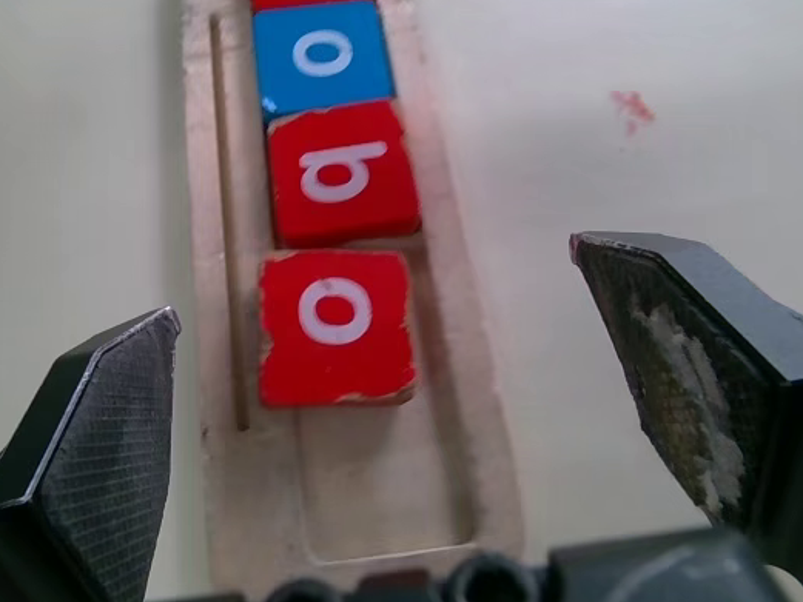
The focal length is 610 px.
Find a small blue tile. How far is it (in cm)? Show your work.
Position in the image: (321, 56)
Edge pixels: (258, 68), (385, 42)
Size in the image = sqrt((385 - 258)^2 + (68 - 42)^2) = 130 px
True size: about 3.1 cm
Depth = focal length * true size / size in the image = 610 * 3.1 / 130 = 14.5 cm
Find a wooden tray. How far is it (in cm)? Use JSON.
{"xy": [339, 494], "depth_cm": 11.7}
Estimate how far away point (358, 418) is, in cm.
12.1
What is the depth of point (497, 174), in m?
0.147
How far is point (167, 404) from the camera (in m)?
0.097
